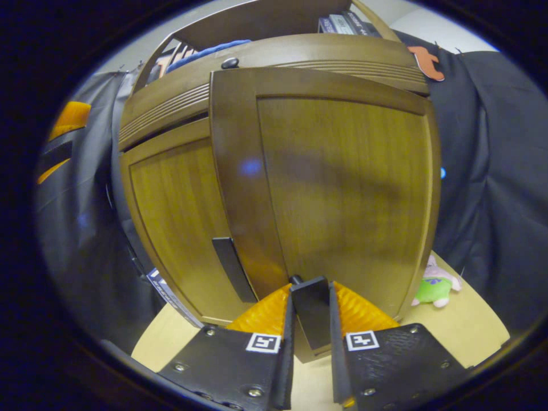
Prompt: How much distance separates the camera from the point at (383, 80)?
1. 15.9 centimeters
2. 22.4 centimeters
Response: 1. 15.9 centimeters

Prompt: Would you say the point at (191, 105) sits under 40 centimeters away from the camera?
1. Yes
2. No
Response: 1. Yes

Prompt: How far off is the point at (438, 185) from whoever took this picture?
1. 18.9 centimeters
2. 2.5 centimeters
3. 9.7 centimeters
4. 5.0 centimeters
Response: 1. 18.9 centimeters

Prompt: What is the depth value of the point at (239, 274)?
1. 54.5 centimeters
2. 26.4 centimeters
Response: 2. 26.4 centimeters

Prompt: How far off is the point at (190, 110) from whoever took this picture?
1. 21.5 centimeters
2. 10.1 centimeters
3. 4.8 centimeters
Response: 1. 21.5 centimeters

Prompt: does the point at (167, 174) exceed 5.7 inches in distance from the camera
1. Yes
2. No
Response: 1. Yes

